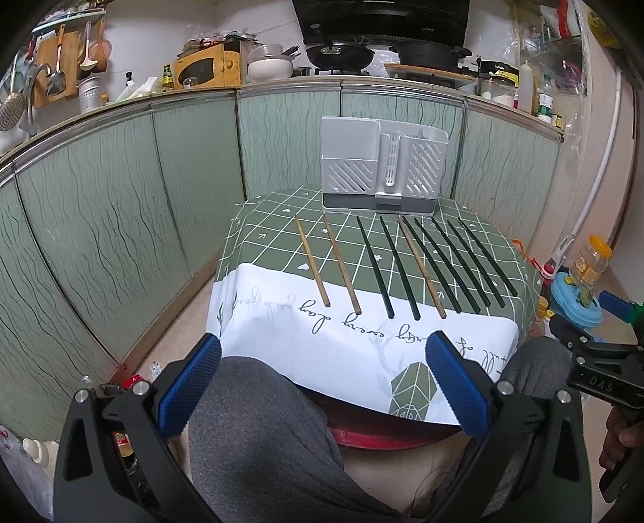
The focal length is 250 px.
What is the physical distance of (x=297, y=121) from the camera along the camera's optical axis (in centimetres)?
83.0

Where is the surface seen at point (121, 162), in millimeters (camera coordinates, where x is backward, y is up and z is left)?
(-452, 282, 536)

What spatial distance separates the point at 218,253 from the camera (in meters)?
1.009

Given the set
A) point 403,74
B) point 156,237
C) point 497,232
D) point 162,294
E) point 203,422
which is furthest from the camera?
point 403,74

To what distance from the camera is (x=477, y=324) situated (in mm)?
257

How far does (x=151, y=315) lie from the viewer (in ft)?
2.211

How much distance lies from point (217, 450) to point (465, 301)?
33.0cm

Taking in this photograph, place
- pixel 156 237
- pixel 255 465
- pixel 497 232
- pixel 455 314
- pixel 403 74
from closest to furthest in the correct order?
pixel 255 465 → pixel 455 314 → pixel 497 232 → pixel 156 237 → pixel 403 74

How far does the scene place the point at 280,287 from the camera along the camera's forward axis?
1.002 ft

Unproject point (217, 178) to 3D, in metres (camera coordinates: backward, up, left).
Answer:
(-0.885, 0.358, 0.420)

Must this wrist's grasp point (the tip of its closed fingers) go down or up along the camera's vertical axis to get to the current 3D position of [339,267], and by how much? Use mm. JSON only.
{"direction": "up", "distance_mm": 35}

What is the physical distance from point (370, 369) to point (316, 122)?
2.871ft

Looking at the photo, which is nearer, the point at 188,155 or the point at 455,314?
the point at 455,314

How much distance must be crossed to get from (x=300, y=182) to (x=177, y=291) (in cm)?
65.3

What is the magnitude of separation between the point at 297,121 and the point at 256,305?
815 mm

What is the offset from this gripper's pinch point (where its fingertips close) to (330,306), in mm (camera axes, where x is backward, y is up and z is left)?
(-153, -10, -10)

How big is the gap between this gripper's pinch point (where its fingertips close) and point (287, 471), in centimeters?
13.6

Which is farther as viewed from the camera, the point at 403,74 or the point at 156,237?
the point at 403,74

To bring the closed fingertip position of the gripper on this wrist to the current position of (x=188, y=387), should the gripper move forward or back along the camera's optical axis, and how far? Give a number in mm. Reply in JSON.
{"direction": "back", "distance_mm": 55}

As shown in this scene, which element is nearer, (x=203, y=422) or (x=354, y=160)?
(x=203, y=422)

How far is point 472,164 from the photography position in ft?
2.337

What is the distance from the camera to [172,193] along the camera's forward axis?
67.9 cm

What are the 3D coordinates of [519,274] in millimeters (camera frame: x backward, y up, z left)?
(-327, -13, -340)

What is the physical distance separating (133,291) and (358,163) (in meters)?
0.711

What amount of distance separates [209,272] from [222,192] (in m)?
0.342

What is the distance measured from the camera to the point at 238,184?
1034 mm

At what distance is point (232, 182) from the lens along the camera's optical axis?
38.90 inches
